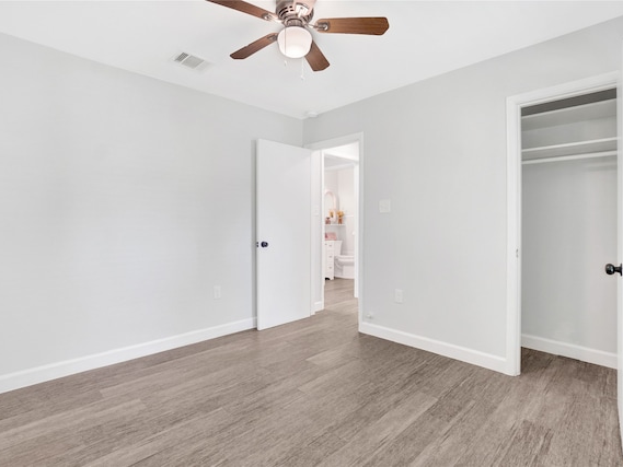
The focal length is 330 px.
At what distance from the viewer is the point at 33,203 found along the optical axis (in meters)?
2.37

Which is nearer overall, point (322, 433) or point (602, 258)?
point (322, 433)

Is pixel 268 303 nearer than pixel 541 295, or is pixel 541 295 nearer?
pixel 541 295

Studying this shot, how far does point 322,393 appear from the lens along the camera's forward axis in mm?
2308

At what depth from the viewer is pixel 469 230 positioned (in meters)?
2.87

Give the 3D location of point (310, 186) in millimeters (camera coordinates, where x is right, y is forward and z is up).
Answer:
(-21, 4228, 602)

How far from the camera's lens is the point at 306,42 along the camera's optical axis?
2.09 meters

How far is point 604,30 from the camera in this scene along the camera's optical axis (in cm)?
225

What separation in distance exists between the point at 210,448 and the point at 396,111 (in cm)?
317

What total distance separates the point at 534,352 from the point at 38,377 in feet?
13.5

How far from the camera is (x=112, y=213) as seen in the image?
8.98 feet

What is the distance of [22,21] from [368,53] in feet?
7.95

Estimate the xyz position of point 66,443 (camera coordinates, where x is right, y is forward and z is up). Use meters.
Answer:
(-1.33, 1.75, -1.14)

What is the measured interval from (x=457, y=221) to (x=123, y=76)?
10.4 ft

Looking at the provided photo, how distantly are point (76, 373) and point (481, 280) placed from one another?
3358mm

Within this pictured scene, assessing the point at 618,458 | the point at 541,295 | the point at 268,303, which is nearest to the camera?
the point at 618,458

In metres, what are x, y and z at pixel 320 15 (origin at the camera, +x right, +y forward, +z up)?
(0.05, 2.16, 1.42)

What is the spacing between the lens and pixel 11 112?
2294 mm

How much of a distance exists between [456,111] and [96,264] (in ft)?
10.9

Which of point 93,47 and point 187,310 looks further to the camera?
point 187,310

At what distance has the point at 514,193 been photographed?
262cm

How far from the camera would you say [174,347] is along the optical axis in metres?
3.12

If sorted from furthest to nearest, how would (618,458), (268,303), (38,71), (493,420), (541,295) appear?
(268,303), (541,295), (38,71), (493,420), (618,458)
